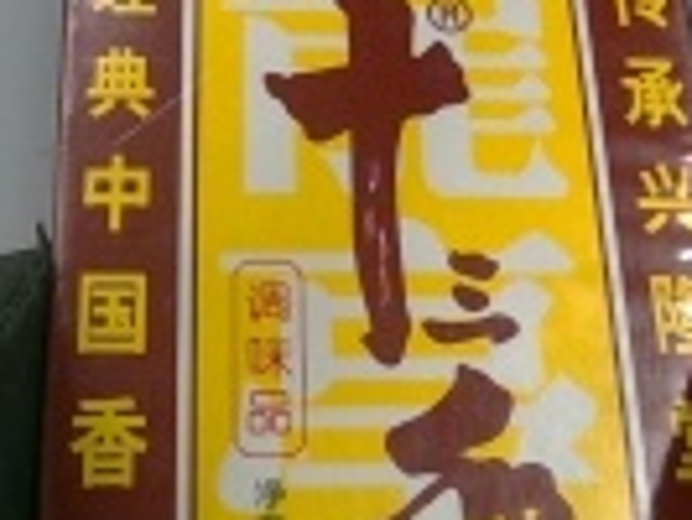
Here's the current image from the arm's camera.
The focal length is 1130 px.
please estimate depth for the surface at (143, 392)
a) 81 mm b) 144 mm c) 258 mm
Answer:
a
Length of the straight line joining the surface at (663, 70) and the seasoning box @ (408, 231)?
a) 49 mm b) 9 mm c) 28 mm d) 16 mm
Answer:
c
Estimate the camera's range to the surface at (574, 96).
a) 96 mm b) 60 mm
Answer:
a
What's the 3D distance the surface at (143, 392) to the surface at (574, 96)?
a) 349 mm b) 87 mm c) 174 mm d) 43 mm
Answer:
d
Depth to the surface at (23, 304), please.
a) 82 mm b) 130 mm
Answer:
a
